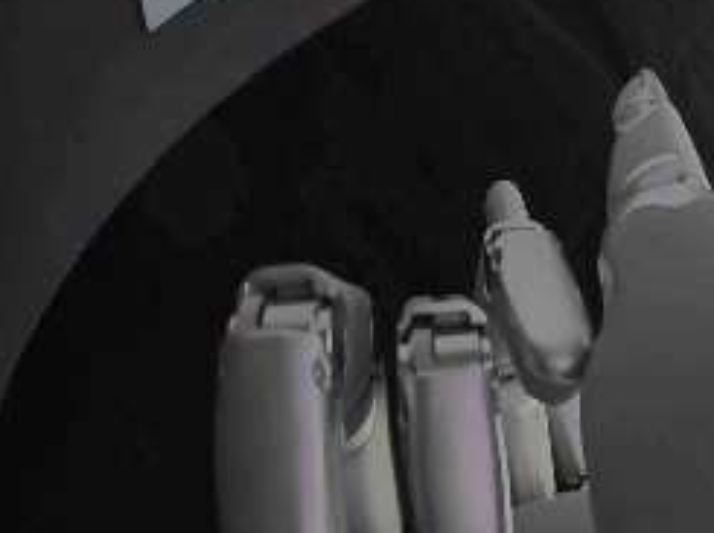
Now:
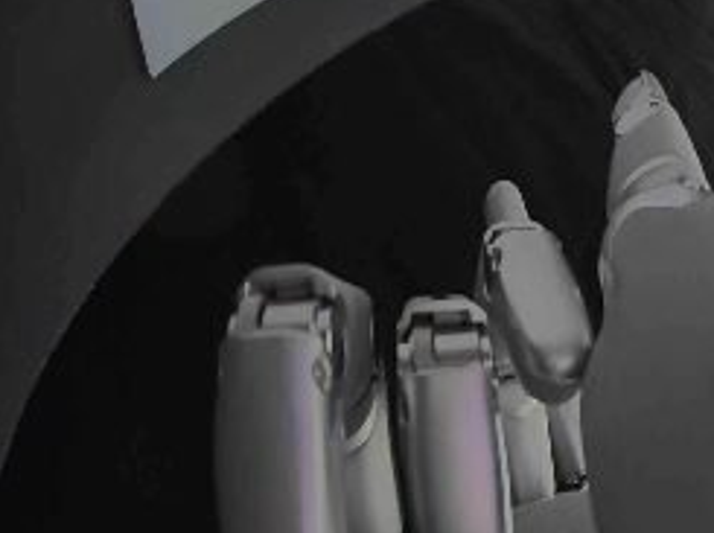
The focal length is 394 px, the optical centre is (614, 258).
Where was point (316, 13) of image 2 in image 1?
out of view
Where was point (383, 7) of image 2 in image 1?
out of view
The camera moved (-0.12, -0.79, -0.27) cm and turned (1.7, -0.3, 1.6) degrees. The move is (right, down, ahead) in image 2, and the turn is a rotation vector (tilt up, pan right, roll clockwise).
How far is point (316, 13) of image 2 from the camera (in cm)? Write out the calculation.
Match in image 1: out of view, so can't triangulate
Depth ≈ 19.5 cm
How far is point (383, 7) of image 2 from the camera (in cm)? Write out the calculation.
Match in image 1: out of view, so can't triangulate
Depth ≈ 26.2 cm
